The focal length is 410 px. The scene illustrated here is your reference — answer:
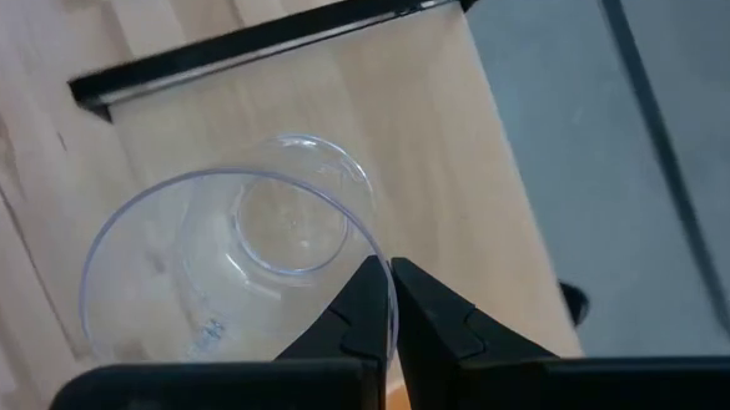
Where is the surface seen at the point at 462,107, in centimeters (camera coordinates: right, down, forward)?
(5.5, -5.5, 23.1)

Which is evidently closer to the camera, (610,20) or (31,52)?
(31,52)

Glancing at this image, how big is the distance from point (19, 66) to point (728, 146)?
6.534ft

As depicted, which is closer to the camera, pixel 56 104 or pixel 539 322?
pixel 539 322

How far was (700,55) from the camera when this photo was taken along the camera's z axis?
1.484 m

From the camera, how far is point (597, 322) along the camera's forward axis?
1.364m

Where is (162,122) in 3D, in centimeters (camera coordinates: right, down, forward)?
(-10.1, -4.1, 20.0)

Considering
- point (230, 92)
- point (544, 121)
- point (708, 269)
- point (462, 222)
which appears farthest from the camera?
point (708, 269)

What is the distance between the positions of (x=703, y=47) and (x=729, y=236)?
0.692m

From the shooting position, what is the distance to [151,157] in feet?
0.654

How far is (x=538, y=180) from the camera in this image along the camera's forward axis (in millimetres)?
1334

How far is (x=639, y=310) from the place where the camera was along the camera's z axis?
139.9 cm

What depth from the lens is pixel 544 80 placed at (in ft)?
4.428

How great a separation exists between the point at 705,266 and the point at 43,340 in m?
1.867

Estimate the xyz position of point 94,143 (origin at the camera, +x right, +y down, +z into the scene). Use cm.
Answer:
(-22.1, -5.0, 32.6)

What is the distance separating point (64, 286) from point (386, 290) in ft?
1.126

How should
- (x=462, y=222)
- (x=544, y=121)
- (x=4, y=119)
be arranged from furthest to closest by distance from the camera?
(x=544, y=121), (x=4, y=119), (x=462, y=222)

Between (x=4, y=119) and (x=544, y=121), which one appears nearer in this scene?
(x=4, y=119)

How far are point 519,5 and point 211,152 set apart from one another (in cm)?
142.3

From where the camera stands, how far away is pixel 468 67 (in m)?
0.232

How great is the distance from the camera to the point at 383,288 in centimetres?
8.5

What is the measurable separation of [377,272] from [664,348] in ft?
5.731

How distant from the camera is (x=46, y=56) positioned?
320 mm
